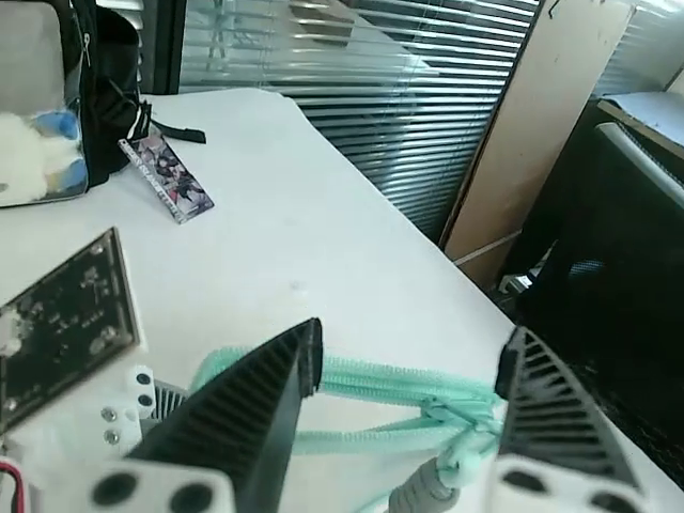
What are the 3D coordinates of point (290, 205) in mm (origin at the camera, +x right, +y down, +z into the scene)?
(-74, -61, 571)

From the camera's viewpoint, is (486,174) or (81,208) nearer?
(81,208)

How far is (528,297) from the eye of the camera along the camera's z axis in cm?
75.3

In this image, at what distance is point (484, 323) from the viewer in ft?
1.711

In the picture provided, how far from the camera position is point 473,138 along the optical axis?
1199 mm

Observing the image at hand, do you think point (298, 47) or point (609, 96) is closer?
point (298, 47)

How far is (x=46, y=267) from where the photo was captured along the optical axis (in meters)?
0.406

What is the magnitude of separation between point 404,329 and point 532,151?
92.8cm

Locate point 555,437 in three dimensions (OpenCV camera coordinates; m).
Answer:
(0.036, 0.033, 0.087)

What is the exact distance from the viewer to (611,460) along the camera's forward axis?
82 millimetres

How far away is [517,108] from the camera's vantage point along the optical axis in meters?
1.064

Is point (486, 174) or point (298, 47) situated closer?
point (298, 47)

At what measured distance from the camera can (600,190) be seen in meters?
0.536

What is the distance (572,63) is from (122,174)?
100.2 centimetres

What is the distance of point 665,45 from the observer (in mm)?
1370

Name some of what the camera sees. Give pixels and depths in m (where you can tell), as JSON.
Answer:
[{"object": "dark bag", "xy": [108, 87], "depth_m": 0.443}, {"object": "plush toy", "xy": [32, 150], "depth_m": 0.411}, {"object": "printed card", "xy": [166, 176], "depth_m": 0.499}, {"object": "slider", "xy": [465, 429]}]

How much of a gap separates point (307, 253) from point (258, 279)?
0.229 feet

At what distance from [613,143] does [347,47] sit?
1.612 feet
